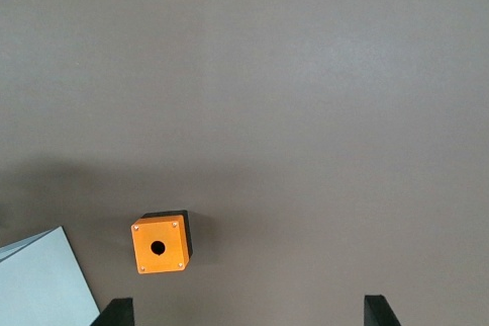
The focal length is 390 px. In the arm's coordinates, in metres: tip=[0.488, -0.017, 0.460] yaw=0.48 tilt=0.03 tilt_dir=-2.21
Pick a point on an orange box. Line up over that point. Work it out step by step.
Orange box: at (162, 233)
Going straight down, the gripper lands at: (274, 159)
Gap right in the image ≈ -0.165 m
Gap up in the image ≈ -0.101 m
Image right, in the arm's axes = (cos(yaw), sin(yaw)) = (cos(0.48), sin(0.48)) = (0.887, 0.462)
Image up, in the arm's axes = (-sin(yaw), cos(yaw)) = (-0.462, 0.887)
Move = gap right · image right + gap up · image up = -0.165 · (0.887, 0.462) + (-0.101) · (-0.462, 0.887) = (-0.100, -0.166) m
Goal = tip + move = (0.488, -0.017) + (-0.100, -0.166) = (0.388, -0.183) m
Length of the move = √((-0.100)² + (-0.166)²) = 0.194 m
Lined up already (within 0.02 m)? 0.194 ≥ 0.02, so no
